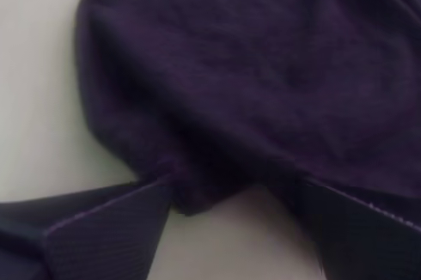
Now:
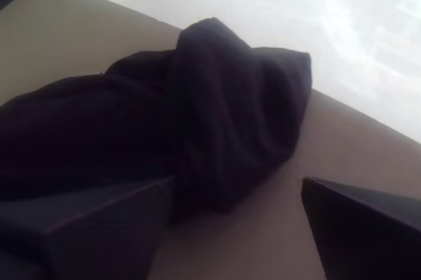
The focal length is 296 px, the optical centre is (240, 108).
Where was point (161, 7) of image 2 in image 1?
out of view
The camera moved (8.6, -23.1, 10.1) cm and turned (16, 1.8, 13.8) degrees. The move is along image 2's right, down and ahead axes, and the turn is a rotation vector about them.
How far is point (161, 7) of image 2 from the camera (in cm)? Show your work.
Match in image 1: out of view, so can't triangulate
Depth by eye: about 53.5 cm
